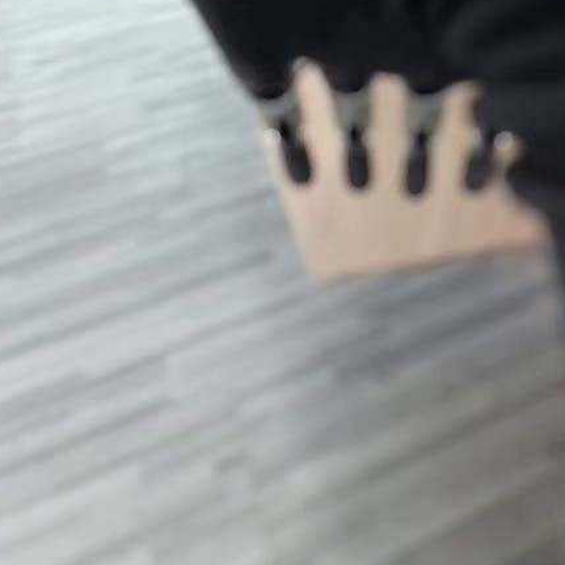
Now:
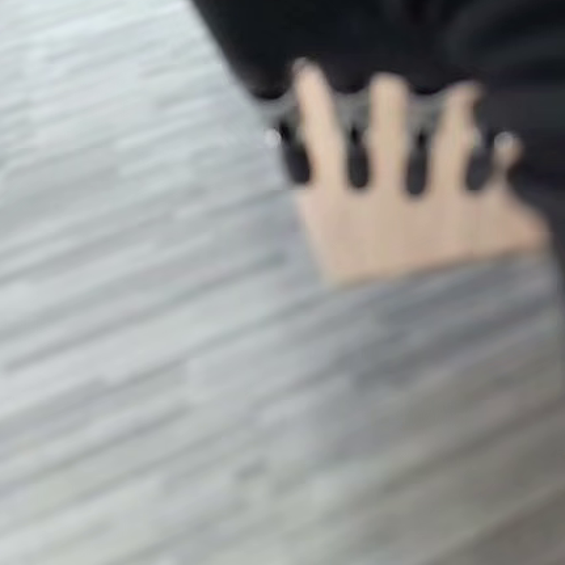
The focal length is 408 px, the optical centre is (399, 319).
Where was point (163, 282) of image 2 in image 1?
[147, 279]
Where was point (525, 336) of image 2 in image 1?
[501, 333]
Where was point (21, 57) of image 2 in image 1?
[11, 59]
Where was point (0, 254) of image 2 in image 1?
out of view
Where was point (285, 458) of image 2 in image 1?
[265, 449]
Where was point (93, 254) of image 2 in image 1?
[77, 251]
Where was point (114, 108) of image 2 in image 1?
[103, 110]
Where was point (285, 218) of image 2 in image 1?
[270, 218]
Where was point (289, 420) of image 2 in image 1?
[269, 412]
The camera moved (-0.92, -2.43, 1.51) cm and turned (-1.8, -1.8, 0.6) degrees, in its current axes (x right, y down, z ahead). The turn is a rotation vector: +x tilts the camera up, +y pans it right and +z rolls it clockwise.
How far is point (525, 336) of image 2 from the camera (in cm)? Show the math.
Match in image 1: (501, 333)
Lens distortion: small
With the camera's turn undone = (501, 333) rotated by (1.8, 1.8, -0.6) degrees = (515, 319)
Disparity in y = 319 - 336 = -17 px
Pixels from centre = 319 - 319 = 0 px
Depth = (focal length × move down - pixels from centre × move ahead) / disparity = (408 × (-2.43) - 0 × 1.51) / (-17) = (-991.44 - 0) / (-17) = -991.44 / (-17) = 58.3 cm
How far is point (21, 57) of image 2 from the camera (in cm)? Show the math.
Match in image 1: (11, 59)
Lens distortion: too large to triangulate
Estimated depth ≈ 111.5 cm
